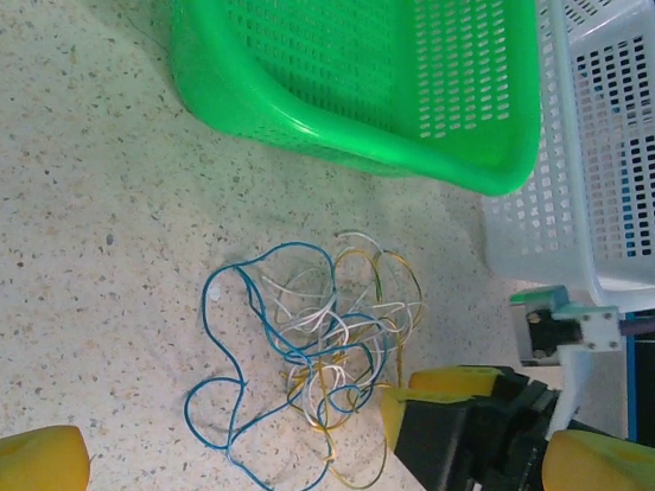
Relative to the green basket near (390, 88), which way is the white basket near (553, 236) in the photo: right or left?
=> right
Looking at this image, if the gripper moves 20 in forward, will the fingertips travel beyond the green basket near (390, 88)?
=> yep
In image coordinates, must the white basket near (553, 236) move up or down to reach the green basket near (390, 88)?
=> up
